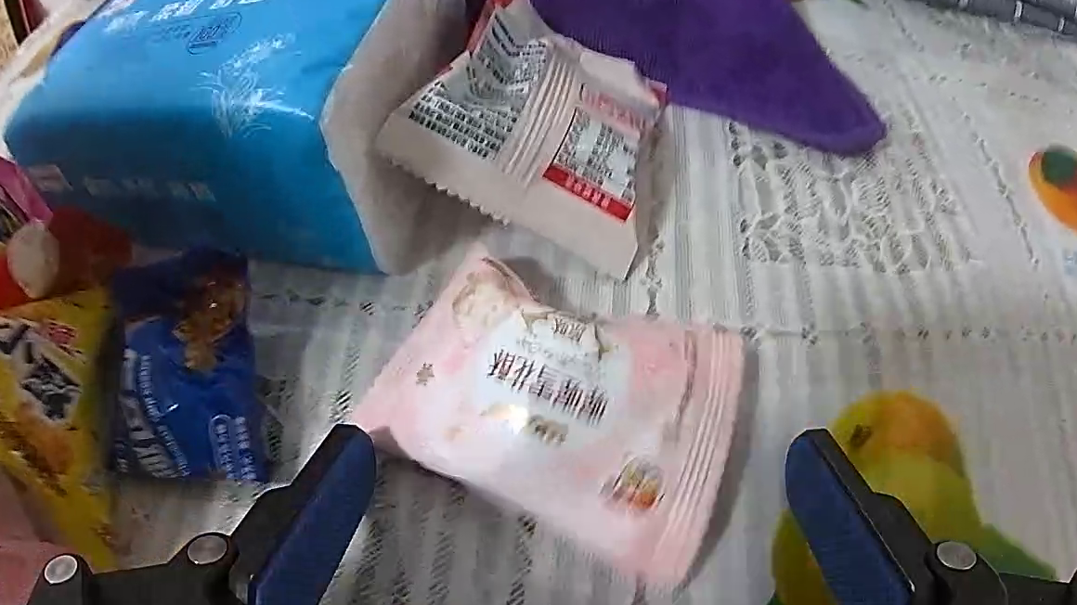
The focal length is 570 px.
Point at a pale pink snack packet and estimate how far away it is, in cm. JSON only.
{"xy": [591, 424], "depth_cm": 10.6}
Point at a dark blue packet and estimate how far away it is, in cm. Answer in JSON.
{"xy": [188, 416], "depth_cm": 10.3}
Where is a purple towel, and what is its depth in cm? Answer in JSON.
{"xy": [699, 13], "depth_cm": 15.6}
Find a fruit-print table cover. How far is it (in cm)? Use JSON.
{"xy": [1019, 306], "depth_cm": 13.1}
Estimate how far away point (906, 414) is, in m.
0.117
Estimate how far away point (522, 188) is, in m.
0.133
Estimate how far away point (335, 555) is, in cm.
8.6
